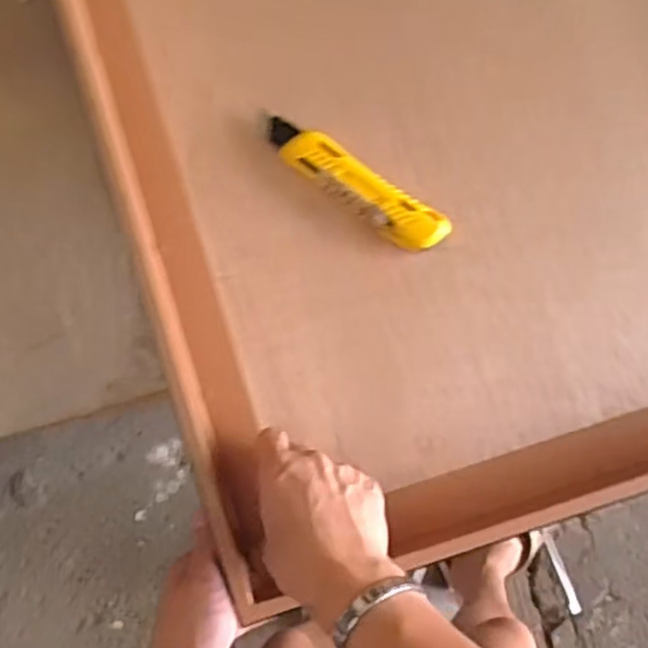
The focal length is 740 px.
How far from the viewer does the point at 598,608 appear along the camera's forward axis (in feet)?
4.149

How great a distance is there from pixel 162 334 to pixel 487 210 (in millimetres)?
251

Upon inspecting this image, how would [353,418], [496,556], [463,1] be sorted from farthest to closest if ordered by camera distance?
[496,556], [463,1], [353,418]

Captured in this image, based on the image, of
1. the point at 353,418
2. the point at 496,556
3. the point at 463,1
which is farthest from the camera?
the point at 496,556

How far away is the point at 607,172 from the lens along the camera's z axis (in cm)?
54.7

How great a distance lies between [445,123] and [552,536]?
3.075ft

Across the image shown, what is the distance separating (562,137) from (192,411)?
1.103 feet

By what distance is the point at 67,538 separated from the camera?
1.257 meters

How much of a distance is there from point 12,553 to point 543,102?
1.120 meters

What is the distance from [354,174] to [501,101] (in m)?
0.131

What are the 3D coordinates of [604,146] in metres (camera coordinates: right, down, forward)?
(0.210, -0.133, 0.549)

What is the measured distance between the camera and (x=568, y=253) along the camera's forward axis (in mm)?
539

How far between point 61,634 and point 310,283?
39.21 inches

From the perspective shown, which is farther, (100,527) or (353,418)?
(100,527)

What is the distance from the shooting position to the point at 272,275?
533mm

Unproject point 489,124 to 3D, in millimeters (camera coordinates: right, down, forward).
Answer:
(124, -149, 548)

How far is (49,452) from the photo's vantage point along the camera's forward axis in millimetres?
1267

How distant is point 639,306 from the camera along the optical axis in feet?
1.758

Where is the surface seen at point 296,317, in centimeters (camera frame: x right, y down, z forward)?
(-2.0, -0.5, 53.2)

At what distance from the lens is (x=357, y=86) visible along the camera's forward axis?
0.549m

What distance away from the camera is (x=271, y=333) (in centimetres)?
53.1

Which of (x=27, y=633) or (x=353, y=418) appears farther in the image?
(x=27, y=633)

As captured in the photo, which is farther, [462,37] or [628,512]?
[628,512]
